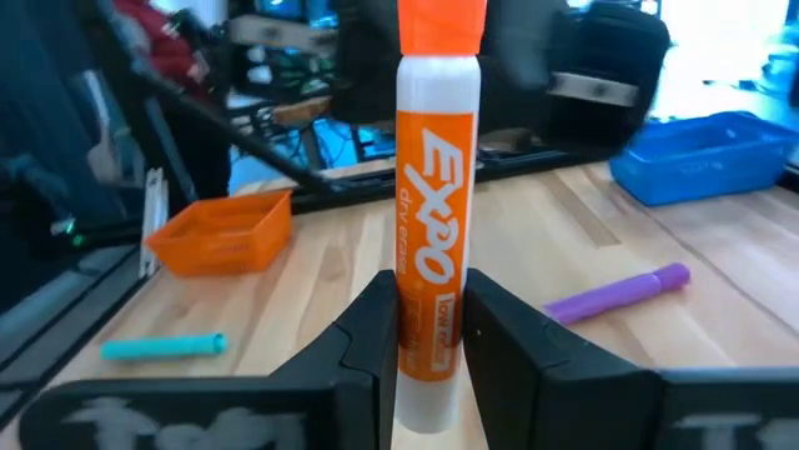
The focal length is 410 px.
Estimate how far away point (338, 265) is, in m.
0.45
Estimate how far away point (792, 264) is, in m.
0.32
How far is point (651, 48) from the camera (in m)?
0.16
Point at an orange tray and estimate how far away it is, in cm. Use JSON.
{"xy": [226, 236], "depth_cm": 45.7}
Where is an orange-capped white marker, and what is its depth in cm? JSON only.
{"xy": [442, 23], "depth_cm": 7.2}
